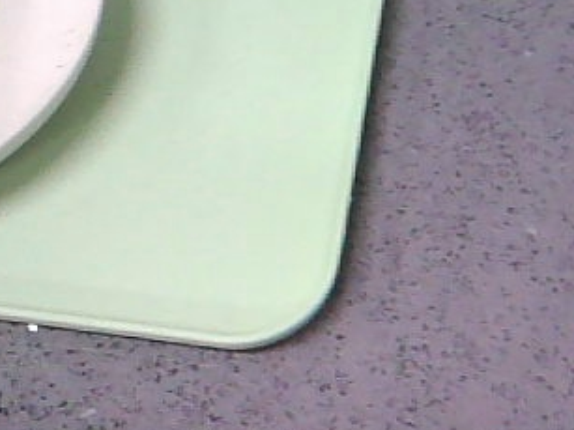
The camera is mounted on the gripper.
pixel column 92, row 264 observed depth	33.4 centimetres
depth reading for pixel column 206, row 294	32.4 centimetres
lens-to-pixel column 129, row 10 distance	39.4 centimetres
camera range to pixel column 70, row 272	33.3 centimetres
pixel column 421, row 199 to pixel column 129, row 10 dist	15.0 centimetres
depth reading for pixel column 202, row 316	31.7 centimetres
